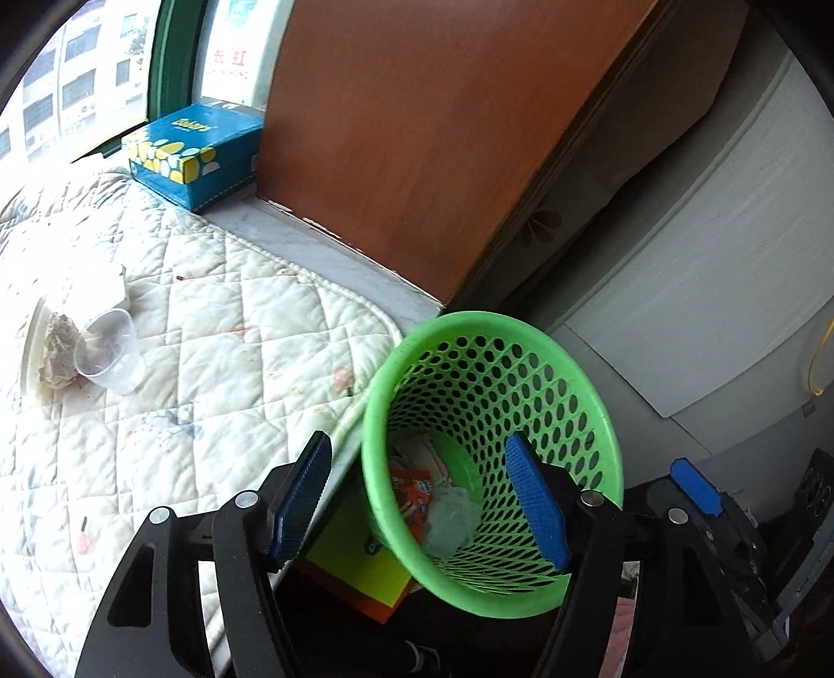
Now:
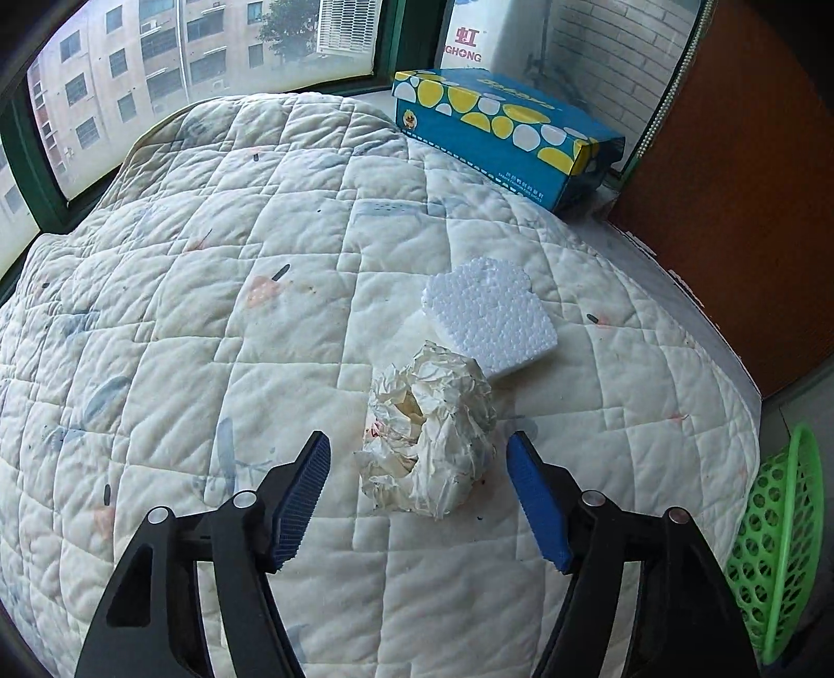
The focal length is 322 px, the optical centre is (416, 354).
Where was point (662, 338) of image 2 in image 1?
[247, 274]
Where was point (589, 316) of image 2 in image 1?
[178, 277]
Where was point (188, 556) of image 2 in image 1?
on the gripper
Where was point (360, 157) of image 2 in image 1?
[97, 210]
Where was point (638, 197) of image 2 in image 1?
[265, 171]
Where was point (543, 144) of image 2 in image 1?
[170, 170]
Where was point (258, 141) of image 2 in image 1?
[53, 211]
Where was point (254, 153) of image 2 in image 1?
[49, 221]
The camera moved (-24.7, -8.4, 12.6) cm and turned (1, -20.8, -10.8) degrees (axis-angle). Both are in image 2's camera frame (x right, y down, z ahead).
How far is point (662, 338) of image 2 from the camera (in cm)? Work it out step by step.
In image 1: (247, 274)
Lens distortion: too large to triangulate
Depth by eye ~ 20.7 cm
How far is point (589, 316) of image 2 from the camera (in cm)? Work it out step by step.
In image 1: (178, 277)
Lens distortion: too large to triangulate
Depth by eye ~ 20.4 cm
